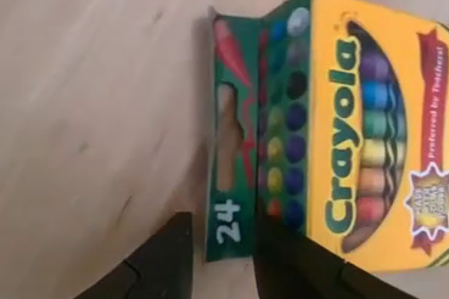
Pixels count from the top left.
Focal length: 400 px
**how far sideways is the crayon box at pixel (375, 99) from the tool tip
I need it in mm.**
Right 37 mm

